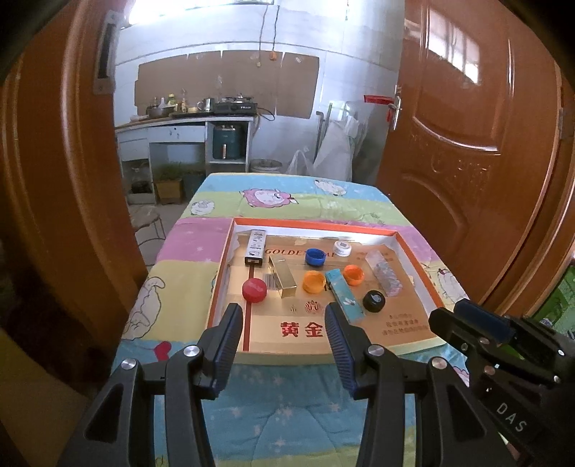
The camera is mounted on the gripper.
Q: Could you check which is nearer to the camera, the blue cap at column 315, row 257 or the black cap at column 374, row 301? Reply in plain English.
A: That would be the black cap.
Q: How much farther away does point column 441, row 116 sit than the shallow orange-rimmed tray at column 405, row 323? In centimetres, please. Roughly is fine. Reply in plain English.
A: 30 centimeters more distance.
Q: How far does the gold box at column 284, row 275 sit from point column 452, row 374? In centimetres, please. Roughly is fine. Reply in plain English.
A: 23 centimeters or so.
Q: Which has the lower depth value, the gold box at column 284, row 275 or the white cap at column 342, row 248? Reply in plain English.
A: Should be the gold box.
